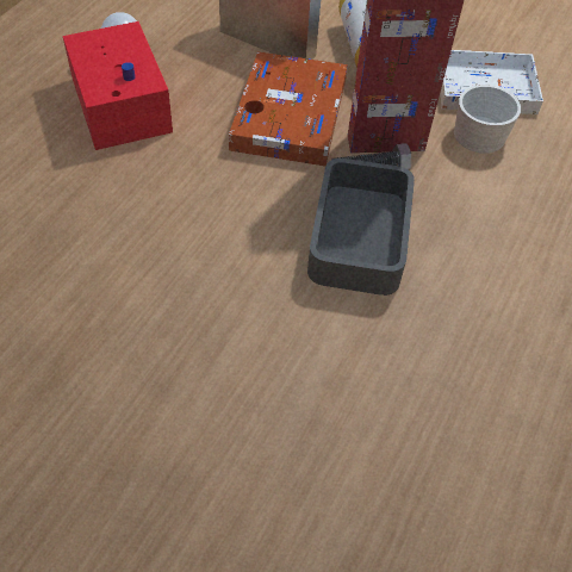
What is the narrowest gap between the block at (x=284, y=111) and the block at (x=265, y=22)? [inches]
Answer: 0.7
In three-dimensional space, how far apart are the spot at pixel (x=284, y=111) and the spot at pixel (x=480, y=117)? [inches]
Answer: 10.0
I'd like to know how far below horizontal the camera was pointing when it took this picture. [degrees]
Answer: 54
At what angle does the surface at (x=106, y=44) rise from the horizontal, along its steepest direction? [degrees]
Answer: 0
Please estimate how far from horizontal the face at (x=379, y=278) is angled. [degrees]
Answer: 90
